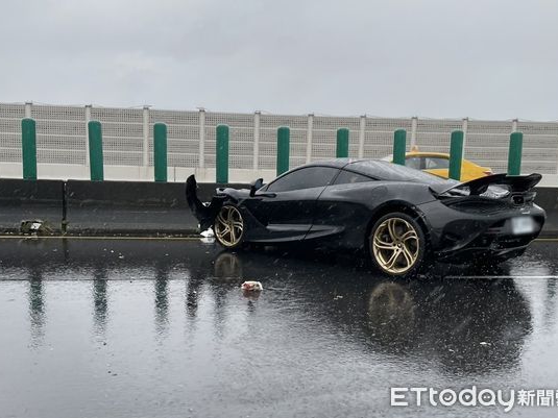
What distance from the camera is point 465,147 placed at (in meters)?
19.1

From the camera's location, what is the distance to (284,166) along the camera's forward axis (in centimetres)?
1164

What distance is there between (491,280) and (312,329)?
276 centimetres

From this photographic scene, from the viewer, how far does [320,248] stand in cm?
714

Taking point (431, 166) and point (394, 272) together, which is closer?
point (394, 272)

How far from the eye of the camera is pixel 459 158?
11875 millimetres

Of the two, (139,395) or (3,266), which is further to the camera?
(3,266)

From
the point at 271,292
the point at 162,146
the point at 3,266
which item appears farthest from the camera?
the point at 162,146

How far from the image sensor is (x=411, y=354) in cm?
408

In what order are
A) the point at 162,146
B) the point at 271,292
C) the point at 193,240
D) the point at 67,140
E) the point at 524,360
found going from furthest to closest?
the point at 67,140 > the point at 162,146 > the point at 193,240 > the point at 271,292 > the point at 524,360

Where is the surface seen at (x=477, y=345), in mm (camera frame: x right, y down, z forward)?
(1447, 998, 4297)

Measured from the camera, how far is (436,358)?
159 inches

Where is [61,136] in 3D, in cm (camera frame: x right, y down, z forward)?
(-646, -216, 1721)

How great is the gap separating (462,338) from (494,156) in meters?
15.9

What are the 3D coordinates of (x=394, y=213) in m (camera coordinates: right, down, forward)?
(1.27, 0.05, 6.44)

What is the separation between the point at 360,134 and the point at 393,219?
484 inches

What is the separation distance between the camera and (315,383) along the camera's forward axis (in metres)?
3.54

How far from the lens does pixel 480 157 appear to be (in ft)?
62.8

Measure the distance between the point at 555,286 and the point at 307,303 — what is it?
9.20 ft

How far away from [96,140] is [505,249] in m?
7.69

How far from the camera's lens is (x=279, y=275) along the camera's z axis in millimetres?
6552

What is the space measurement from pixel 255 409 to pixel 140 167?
15201 mm

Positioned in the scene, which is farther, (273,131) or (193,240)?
(273,131)
